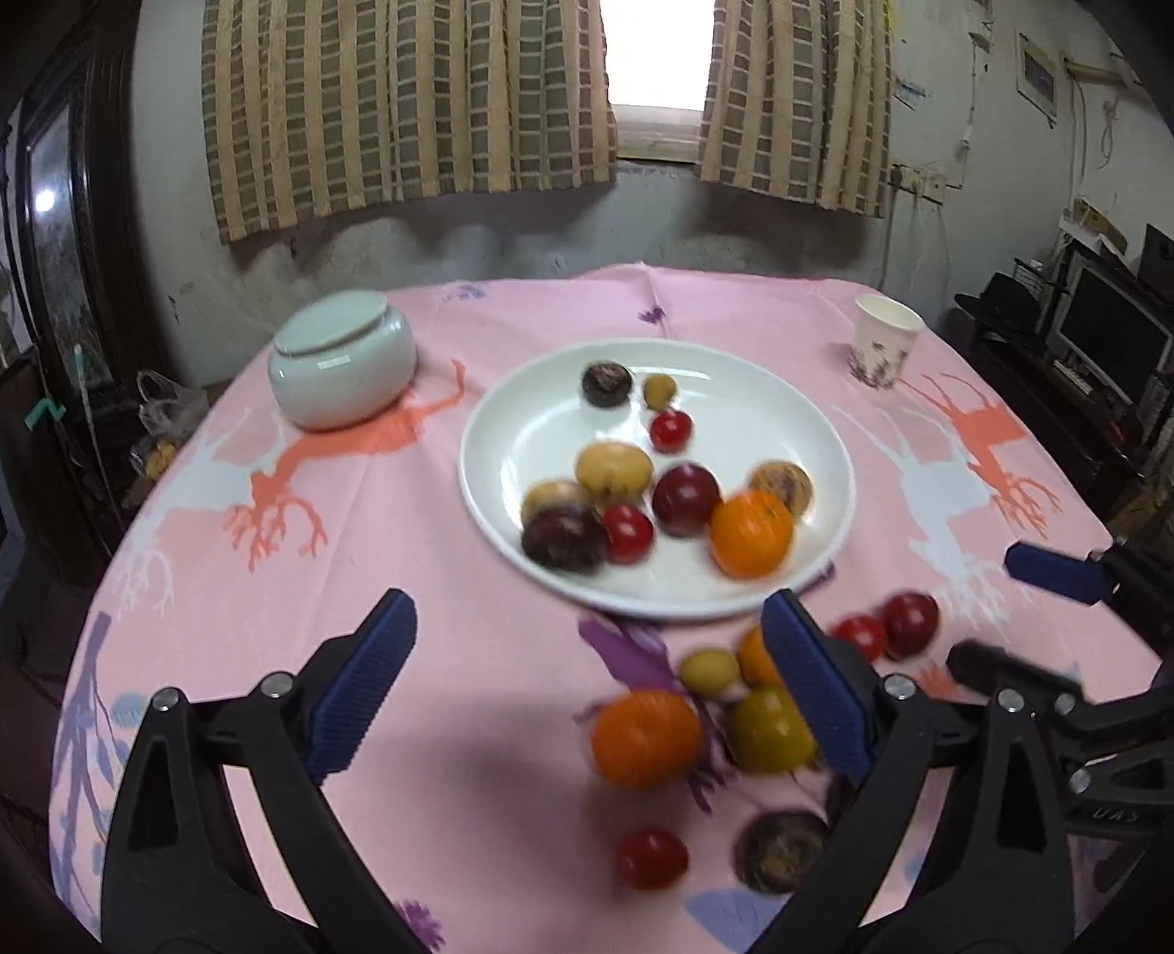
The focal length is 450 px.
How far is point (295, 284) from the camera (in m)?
0.878
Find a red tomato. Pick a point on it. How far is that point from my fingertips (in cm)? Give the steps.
Where the fingertips would meet: pixel (587, 583), depth ≈ 13.1 cm
Red tomato: pixel (629, 531), depth ≈ 23.1 cm
Forward = object depth − fingertip depth = 23.1 − 13.1 = 10.0 cm
Right of the fingertips ≈ 2.2 cm
Down from the fingertips ≈ -0.1 cm
Total distance = √(forward² + right² + down²) = √(10.0² + 2.2² + (-0.1)²) = 10.2 cm
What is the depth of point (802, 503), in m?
0.238
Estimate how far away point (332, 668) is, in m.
0.073
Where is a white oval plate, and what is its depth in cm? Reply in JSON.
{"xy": [527, 432], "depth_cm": 32.2}
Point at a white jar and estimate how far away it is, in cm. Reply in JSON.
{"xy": [344, 356], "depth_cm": 30.7}
